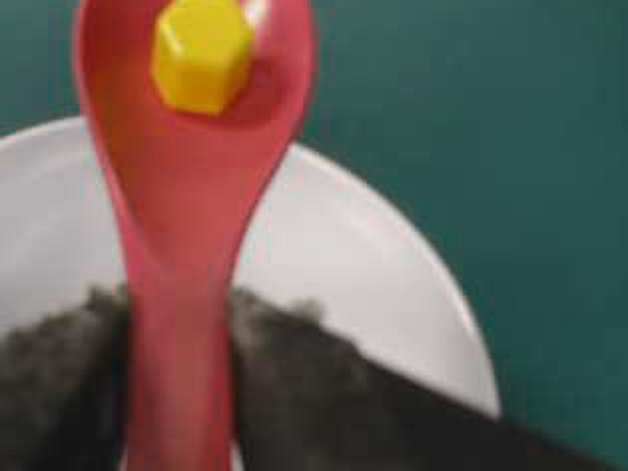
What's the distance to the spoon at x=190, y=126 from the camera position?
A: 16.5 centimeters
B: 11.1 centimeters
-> A
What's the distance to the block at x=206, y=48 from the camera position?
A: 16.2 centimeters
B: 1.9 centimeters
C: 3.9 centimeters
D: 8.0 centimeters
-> A
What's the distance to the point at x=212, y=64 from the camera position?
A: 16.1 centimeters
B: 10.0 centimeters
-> A
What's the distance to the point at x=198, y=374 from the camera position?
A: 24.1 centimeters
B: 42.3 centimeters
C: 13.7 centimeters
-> C
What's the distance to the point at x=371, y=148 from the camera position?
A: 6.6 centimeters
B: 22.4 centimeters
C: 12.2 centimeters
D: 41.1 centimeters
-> D
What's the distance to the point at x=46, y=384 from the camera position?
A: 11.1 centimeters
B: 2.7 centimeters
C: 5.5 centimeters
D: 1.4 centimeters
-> A
